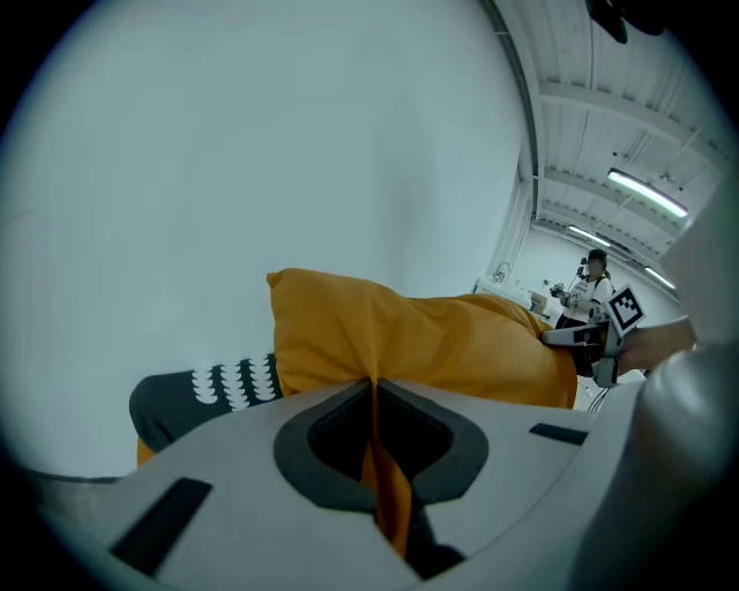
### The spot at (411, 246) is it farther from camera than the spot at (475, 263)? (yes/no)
No

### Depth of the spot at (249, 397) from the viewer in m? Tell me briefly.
It's roughly 0.300 m from the lens.

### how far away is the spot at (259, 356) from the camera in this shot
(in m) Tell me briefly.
The camera is 0.354 m from the spot at (259, 356).

